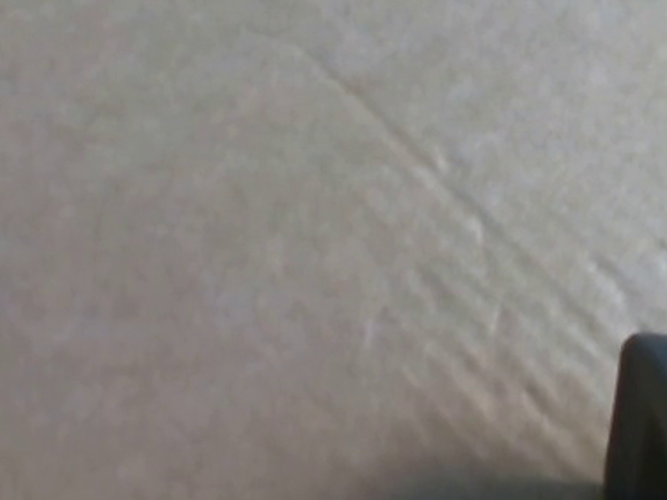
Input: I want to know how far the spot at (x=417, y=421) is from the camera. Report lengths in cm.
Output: approx. 12.7 centimeters
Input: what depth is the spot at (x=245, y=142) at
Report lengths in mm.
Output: approx. 143 millimeters
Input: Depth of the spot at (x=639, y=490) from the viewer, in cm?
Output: approx. 10.8 centimeters
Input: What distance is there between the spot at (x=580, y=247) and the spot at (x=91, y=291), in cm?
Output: approx. 6.2 centimeters
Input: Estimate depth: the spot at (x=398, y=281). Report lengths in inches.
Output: approx. 5.3 inches
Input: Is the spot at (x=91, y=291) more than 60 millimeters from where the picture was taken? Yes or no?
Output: yes
